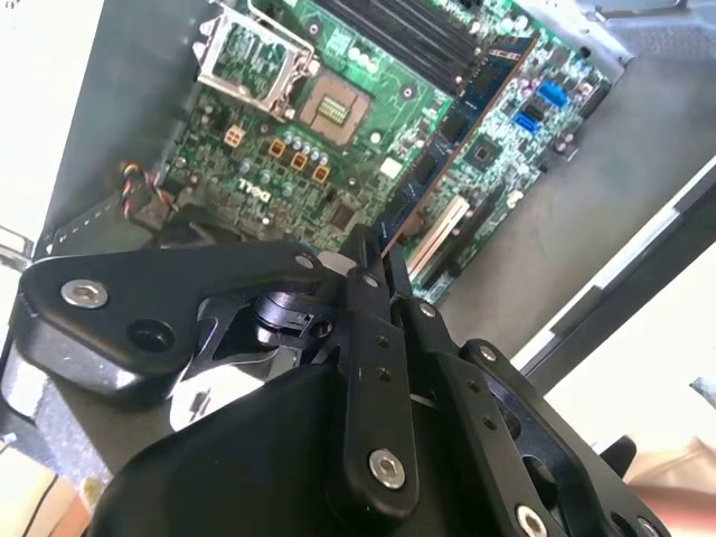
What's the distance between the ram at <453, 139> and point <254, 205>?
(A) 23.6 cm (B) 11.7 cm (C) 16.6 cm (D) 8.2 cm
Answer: A
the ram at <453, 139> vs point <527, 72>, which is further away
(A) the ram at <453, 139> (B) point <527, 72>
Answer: B
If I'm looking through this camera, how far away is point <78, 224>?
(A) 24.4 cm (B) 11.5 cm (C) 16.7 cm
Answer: A
